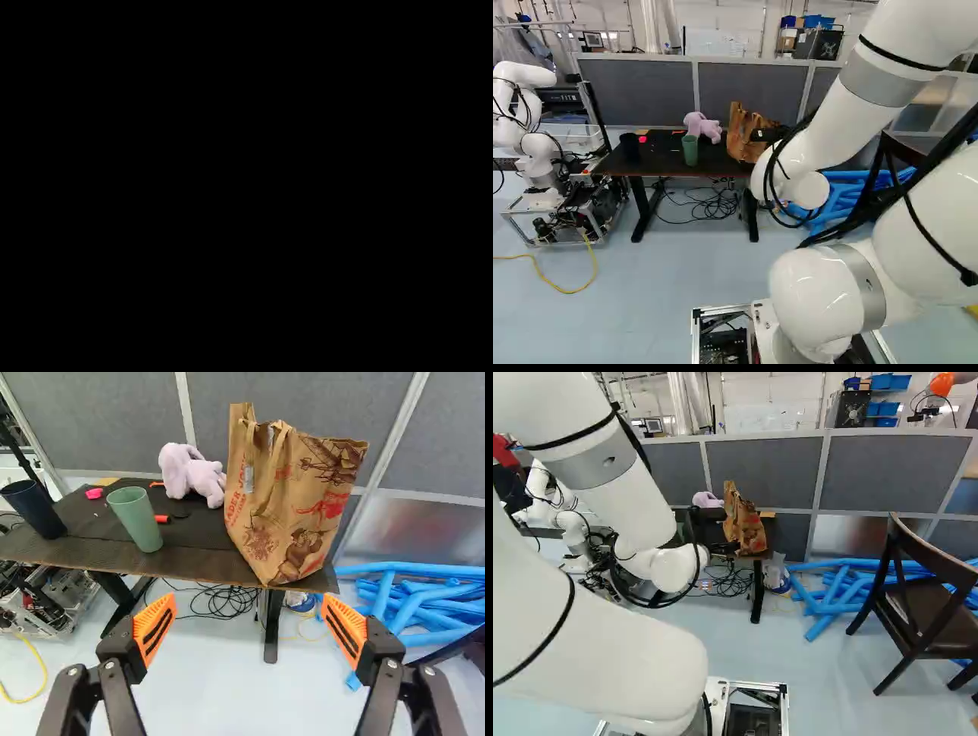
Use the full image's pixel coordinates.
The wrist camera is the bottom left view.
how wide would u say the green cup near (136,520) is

approximately 8.4 centimeters

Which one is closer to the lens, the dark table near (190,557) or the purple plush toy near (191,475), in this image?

the dark table

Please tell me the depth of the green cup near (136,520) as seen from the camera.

approximately 45.6 centimeters

